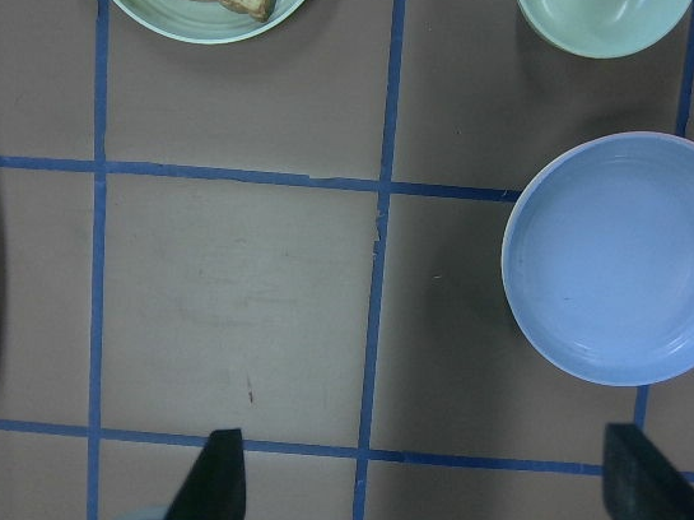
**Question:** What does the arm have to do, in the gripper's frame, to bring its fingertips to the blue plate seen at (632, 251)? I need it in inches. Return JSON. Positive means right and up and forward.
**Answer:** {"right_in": 8.1, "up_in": 0.0, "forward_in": 13.4}

